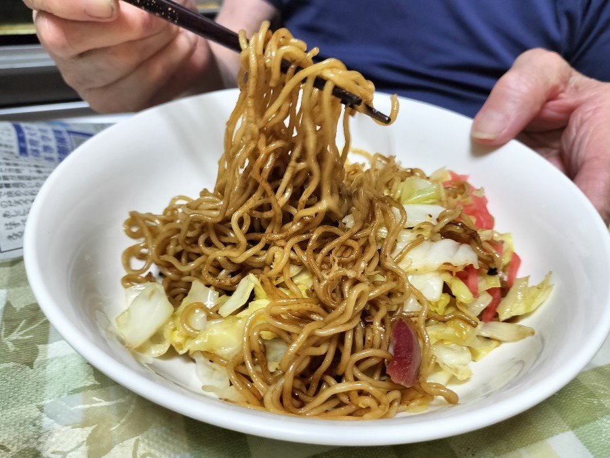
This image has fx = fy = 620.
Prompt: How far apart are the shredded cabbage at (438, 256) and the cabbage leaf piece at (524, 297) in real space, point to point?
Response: 42mm

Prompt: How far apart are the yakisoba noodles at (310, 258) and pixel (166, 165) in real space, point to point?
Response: 110mm

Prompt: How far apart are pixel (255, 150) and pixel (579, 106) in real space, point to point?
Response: 203mm

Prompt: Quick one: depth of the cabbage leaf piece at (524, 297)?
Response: 267mm

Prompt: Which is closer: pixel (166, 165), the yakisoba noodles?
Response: The yakisoba noodles

